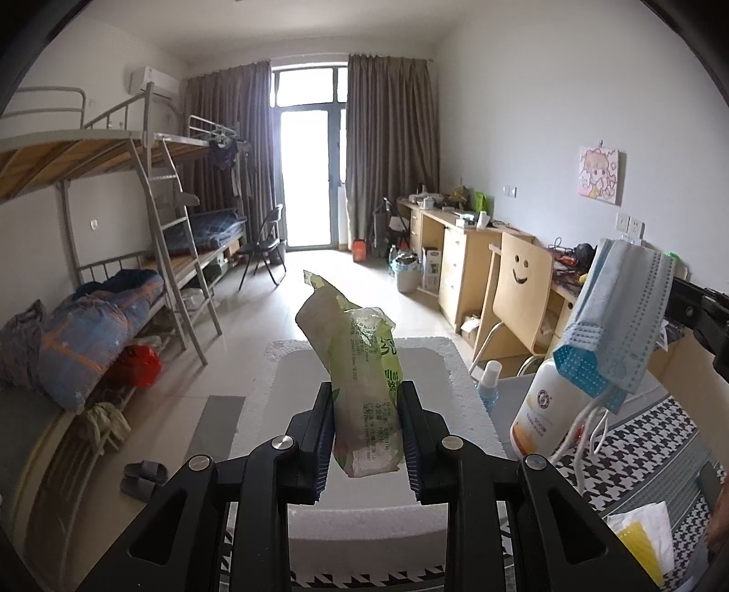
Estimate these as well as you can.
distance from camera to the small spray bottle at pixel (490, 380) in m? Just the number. 0.26
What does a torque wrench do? It tightens a bolt or nut to a set torque.
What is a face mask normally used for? Covering the nose and mouth
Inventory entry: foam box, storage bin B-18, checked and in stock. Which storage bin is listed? The storage bin listed is B-18.
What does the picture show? A black gripper holds a green-and-white plastic pack over a white foam box in a room with bunk beds and desks.
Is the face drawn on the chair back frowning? No, it's smiling.
